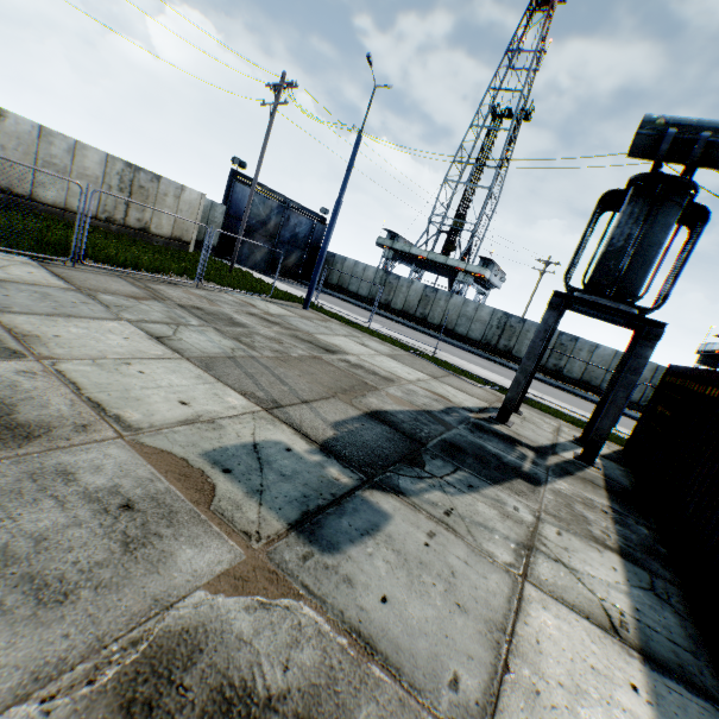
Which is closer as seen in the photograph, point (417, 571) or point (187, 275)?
point (417, 571)

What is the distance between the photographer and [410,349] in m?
17.4

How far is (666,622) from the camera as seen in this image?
415 cm

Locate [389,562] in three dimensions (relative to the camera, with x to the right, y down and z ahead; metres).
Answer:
(0.28, 1.91, 3.56)

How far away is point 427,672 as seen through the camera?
2.65 m

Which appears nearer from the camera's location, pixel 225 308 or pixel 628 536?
pixel 628 536

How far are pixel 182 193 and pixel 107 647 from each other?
22.5 metres

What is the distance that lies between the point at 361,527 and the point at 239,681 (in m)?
1.88

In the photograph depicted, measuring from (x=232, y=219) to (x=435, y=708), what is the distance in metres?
29.4

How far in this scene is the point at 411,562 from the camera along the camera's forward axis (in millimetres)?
3668

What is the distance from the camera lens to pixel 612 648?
3.48 meters

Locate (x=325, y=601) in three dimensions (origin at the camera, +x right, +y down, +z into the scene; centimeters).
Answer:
(-26, 186, 291)

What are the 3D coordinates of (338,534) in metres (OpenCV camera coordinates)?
(-0.21, 1.70, 3.70)

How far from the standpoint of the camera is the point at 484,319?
29.8m

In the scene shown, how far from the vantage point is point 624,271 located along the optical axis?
8526mm

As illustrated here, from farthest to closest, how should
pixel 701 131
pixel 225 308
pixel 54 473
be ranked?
1. pixel 225 308
2. pixel 701 131
3. pixel 54 473

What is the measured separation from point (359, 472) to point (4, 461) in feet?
11.6

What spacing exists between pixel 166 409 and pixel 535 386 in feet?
68.4

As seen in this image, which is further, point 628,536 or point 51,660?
point 628,536

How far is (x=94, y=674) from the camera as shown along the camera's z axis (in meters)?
2.01

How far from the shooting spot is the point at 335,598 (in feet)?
9.77

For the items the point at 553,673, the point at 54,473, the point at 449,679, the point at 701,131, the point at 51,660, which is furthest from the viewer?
the point at 701,131

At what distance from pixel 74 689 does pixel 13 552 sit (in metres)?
1.07
